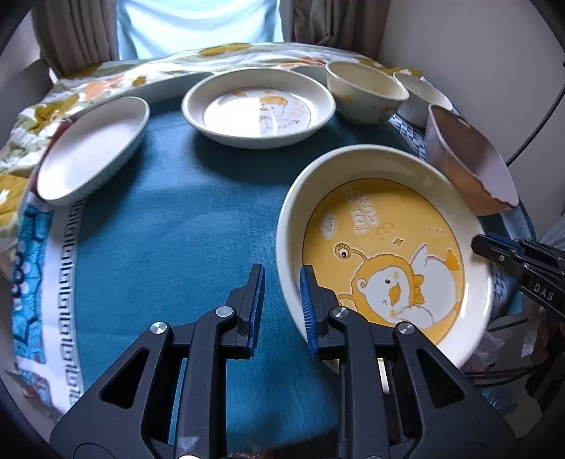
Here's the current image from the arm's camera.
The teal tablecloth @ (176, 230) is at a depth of 16 centimeters.
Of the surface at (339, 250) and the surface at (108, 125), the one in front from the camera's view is the surface at (339, 250).
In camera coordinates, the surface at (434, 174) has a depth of 17 centimeters.
